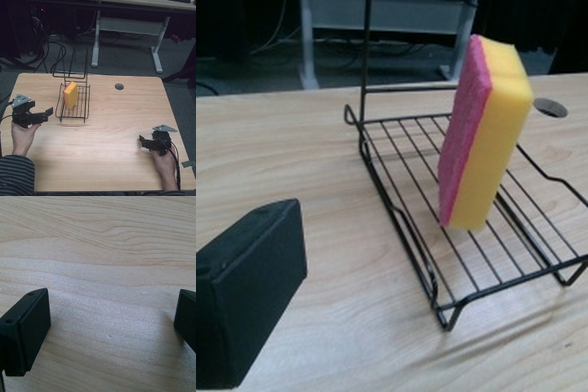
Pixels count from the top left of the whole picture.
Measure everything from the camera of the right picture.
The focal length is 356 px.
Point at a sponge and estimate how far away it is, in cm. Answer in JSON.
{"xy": [486, 133], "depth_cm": 19.2}
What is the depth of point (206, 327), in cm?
6.1
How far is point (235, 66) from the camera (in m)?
1.626
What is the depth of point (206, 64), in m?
1.596
